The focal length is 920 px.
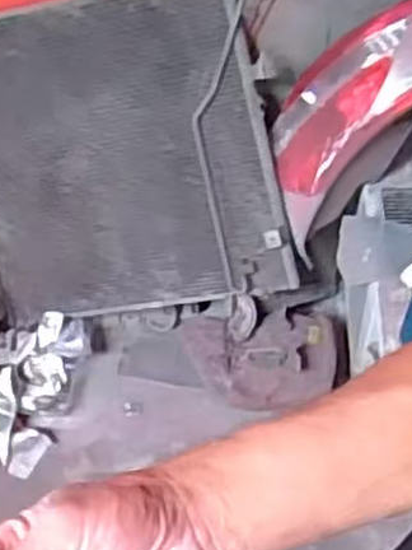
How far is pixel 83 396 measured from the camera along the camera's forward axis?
1.565 meters

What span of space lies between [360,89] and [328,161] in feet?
0.312

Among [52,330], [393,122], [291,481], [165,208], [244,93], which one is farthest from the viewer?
[52,330]

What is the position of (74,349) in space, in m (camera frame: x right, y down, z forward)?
(-0.226, 0.128, 1.573)

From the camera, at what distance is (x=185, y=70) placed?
1263 mm

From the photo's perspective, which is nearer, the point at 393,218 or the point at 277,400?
the point at 393,218

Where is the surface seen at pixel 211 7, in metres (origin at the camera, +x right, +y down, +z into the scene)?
(0.007, -0.336, 1.185)

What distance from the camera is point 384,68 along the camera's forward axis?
3.649ft

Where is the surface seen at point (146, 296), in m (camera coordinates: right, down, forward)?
(-0.097, 0.035, 1.513)

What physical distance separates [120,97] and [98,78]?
0.132 ft

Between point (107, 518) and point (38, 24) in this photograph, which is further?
point (38, 24)

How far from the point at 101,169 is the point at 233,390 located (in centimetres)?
39.7

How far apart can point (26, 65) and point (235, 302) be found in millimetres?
470

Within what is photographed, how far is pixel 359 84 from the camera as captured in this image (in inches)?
44.57

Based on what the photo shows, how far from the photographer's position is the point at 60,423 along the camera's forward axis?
5.080 feet

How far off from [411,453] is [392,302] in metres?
0.736

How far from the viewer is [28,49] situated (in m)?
1.332

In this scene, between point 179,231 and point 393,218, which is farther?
point 179,231

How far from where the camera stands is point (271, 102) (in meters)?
1.267

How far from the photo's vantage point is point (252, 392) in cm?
144.2

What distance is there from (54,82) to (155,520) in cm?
102.3

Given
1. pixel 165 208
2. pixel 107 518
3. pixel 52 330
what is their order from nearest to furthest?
pixel 107 518
pixel 165 208
pixel 52 330

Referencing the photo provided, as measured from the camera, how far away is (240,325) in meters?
1.453
